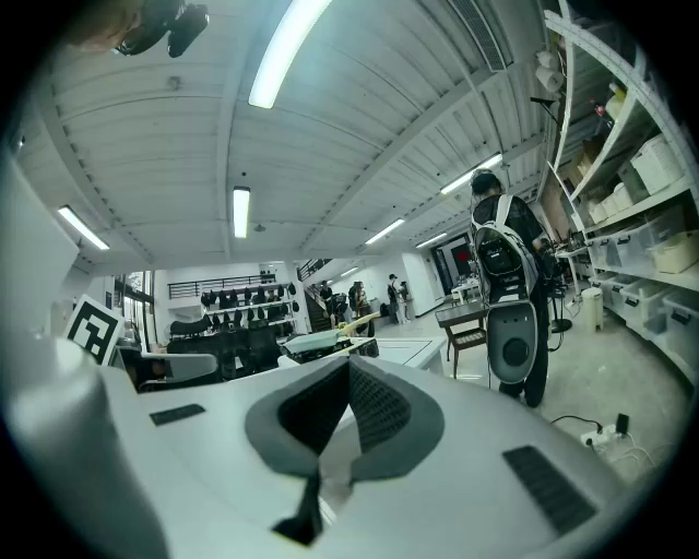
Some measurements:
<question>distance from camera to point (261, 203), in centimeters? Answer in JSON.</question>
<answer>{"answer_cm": 235.0}</answer>
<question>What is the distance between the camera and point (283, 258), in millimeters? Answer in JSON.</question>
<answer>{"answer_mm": 4151}</answer>
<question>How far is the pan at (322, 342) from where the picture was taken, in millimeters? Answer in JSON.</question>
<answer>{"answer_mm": 539}</answer>
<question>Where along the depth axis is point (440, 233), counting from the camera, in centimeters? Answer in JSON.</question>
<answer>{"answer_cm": 481.6}</answer>
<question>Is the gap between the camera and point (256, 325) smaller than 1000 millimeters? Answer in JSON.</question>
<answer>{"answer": false}</answer>
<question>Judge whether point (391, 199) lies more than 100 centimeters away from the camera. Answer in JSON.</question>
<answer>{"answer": true}</answer>
